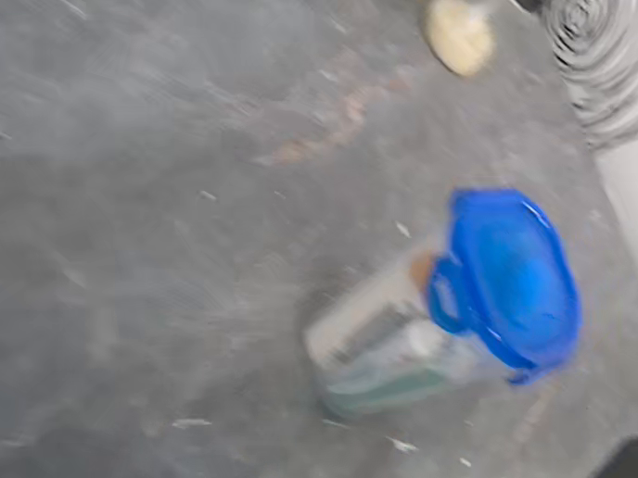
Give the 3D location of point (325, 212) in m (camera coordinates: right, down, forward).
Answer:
(0.007, -0.014, 0.427)

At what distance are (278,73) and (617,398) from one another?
395 millimetres

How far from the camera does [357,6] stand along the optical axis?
528mm

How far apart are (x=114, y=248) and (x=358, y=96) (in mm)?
221

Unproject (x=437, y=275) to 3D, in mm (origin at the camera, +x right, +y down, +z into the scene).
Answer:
(52, 15, 269)

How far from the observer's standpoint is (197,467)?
317 mm

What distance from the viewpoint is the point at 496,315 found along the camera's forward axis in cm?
25.8

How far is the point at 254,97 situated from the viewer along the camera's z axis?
43.2 cm

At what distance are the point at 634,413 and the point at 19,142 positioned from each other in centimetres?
52.2

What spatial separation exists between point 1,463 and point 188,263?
0.124m

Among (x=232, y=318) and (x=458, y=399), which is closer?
(x=232, y=318)

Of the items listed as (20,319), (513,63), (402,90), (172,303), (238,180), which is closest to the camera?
(20,319)

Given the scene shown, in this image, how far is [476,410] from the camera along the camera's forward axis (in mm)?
431

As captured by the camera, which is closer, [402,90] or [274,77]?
[274,77]

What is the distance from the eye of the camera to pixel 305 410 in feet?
1.180

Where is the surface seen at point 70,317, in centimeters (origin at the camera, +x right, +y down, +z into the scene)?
(-11.0, 3.7, 31.9)

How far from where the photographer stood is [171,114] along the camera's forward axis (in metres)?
0.394

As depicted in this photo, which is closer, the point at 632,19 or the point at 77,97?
the point at 77,97

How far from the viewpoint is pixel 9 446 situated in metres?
0.284

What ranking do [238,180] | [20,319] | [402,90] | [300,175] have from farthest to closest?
[402,90] > [300,175] > [238,180] > [20,319]

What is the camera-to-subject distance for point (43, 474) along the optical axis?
285mm

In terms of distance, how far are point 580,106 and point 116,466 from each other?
2.128ft

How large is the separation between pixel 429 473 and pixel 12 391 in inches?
9.14
